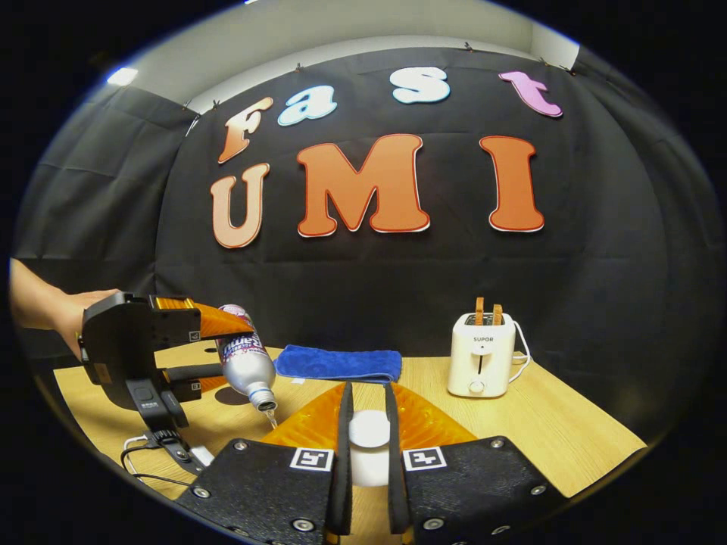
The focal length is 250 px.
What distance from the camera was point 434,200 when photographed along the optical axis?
1.769 ft

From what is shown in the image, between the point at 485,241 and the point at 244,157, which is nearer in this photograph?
the point at 485,241

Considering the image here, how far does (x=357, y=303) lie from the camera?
613mm

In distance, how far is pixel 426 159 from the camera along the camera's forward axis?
0.536 meters

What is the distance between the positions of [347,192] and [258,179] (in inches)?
12.66

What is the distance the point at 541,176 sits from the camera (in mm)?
442

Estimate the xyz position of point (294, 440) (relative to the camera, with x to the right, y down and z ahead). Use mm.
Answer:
(-30, 81, 75)

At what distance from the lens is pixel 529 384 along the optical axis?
0.353 m

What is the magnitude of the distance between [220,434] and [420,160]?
2.567 feet

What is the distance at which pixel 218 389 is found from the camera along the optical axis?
0.405 metres

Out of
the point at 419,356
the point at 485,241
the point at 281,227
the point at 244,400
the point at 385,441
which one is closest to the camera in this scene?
the point at 385,441

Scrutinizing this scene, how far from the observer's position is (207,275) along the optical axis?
2.388ft

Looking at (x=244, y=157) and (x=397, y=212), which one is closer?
(x=397, y=212)

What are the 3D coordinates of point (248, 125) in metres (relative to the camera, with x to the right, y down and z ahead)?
(-0.469, -0.683, 0.716)

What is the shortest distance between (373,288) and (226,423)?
481 millimetres

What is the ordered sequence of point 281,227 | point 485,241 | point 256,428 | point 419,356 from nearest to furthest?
point 256,428
point 485,241
point 419,356
point 281,227

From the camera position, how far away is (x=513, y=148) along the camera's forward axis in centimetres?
45.8

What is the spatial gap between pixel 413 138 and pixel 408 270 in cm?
40.3

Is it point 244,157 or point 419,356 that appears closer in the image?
point 419,356

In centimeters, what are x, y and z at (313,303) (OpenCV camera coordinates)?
(-13.8, 9.7, 64.4)

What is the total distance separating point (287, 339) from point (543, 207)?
0.823 m

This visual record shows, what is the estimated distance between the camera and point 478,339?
1.174 ft

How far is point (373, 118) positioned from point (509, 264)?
0.596 m
